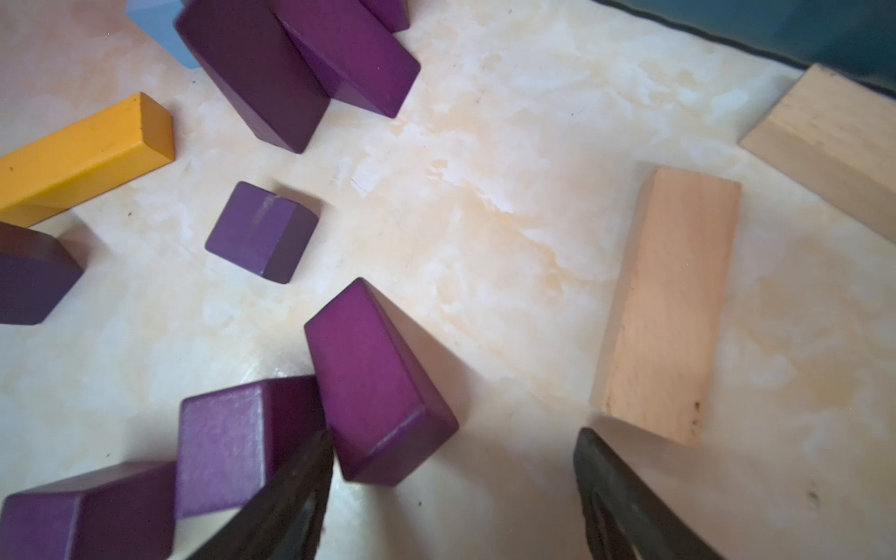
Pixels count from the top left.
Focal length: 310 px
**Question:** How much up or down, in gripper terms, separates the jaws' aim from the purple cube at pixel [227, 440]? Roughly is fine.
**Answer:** 1 centimetre up

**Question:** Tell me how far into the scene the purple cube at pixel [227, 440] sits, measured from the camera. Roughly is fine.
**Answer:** approx. 9 centimetres

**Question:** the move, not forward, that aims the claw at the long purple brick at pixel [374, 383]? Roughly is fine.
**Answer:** 2 centimetres to the left, 2 centimetres up

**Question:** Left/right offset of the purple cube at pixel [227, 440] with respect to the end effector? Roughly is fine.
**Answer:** 6 centimetres to the left

